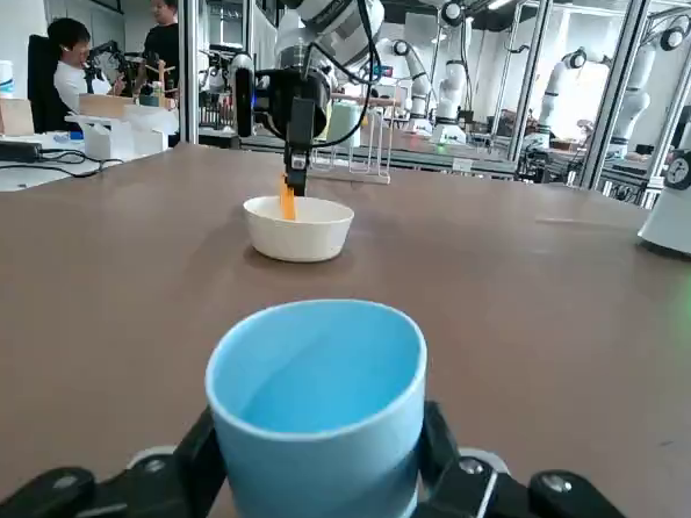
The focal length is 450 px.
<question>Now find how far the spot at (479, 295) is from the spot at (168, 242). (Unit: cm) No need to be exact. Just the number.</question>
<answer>33</answer>
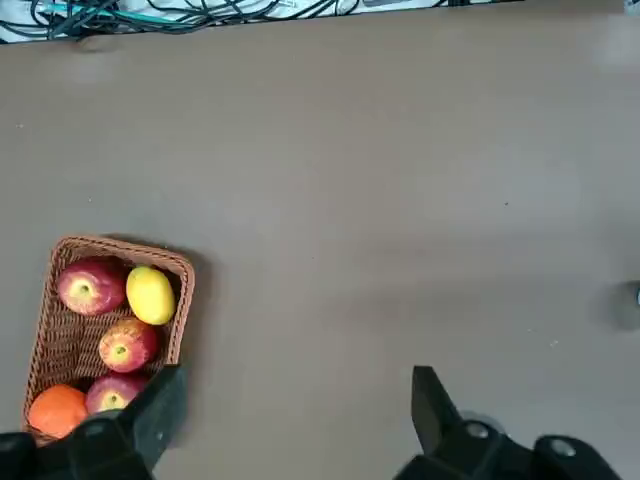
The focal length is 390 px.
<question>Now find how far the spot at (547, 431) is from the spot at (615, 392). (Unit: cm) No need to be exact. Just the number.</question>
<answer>12</answer>
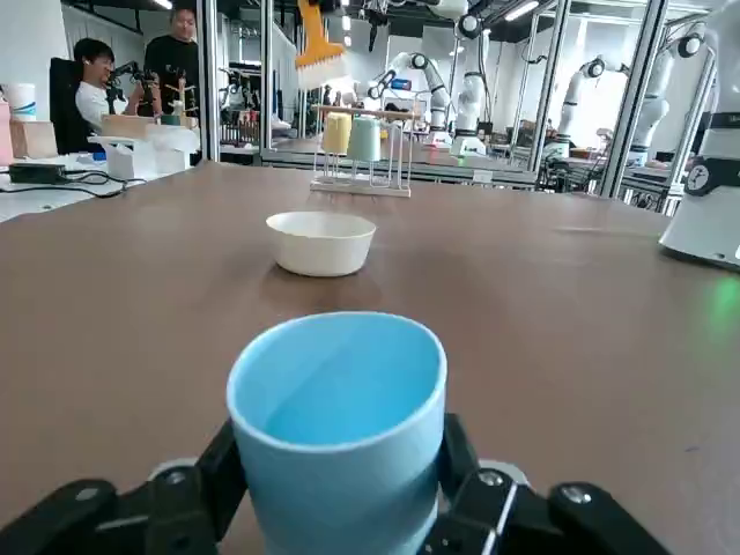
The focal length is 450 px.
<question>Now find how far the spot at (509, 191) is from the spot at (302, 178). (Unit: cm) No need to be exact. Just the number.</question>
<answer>58</answer>
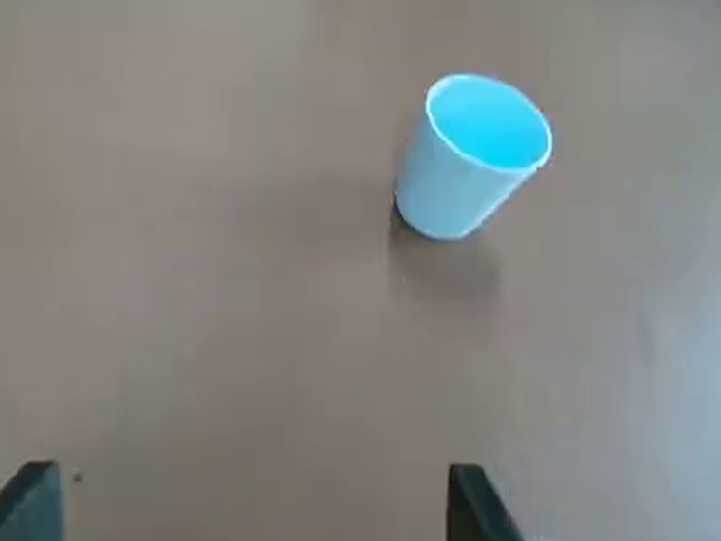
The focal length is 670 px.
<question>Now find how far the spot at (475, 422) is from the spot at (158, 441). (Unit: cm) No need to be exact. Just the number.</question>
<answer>18</answer>
